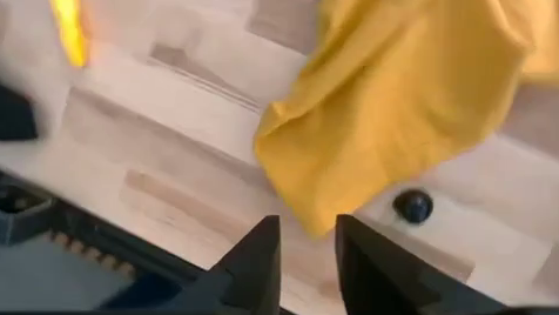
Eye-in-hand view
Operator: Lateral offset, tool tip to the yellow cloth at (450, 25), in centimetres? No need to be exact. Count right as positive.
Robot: 10
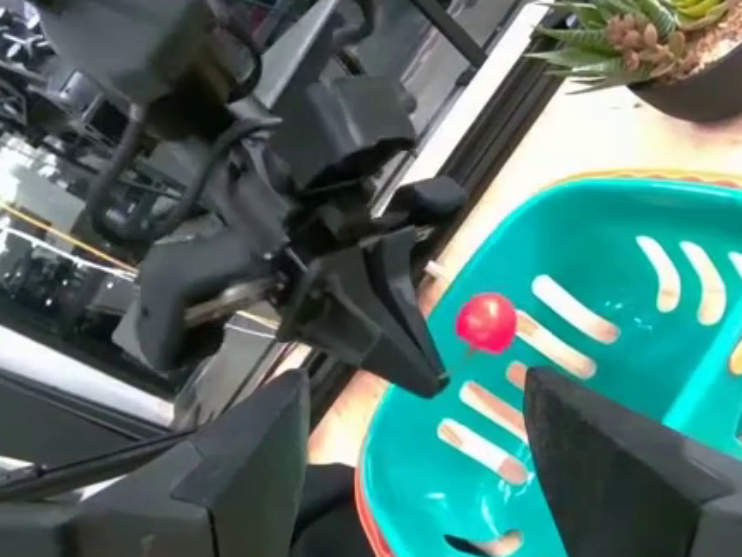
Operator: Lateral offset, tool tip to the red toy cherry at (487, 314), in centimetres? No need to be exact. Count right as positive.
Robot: 4
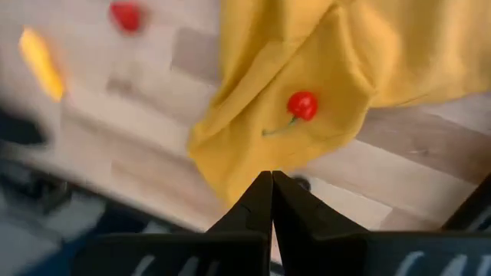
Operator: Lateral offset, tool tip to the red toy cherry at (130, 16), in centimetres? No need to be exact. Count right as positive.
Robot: -11
